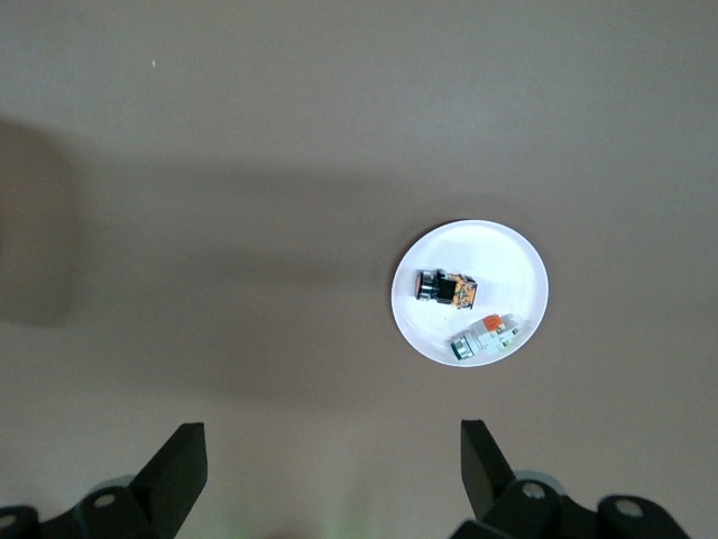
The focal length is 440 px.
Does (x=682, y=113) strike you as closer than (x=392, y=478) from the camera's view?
Yes

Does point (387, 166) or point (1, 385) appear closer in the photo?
point (387, 166)

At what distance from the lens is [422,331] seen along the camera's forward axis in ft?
1.77

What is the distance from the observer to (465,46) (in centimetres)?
45.4

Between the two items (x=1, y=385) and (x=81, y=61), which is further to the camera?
(x=1, y=385)

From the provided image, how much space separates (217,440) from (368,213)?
386mm

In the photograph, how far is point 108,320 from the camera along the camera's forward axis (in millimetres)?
566

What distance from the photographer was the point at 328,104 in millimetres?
477

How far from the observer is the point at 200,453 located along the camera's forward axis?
144mm

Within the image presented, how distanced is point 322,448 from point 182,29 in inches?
21.44

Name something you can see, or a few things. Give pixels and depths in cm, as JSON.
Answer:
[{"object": "white plate", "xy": [506, 261], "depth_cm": 50.9}, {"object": "switch", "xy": [448, 286], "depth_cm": 50.3}]

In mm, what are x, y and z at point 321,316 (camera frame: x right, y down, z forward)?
(-51, 56, 549)

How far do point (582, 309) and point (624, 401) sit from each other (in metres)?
0.15

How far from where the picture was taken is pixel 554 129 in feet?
1.55

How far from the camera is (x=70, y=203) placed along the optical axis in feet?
1.72

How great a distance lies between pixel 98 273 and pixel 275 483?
0.38 meters

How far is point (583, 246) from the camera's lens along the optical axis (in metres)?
0.51

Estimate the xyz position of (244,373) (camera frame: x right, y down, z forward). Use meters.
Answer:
(-0.157, 0.136, 0.577)
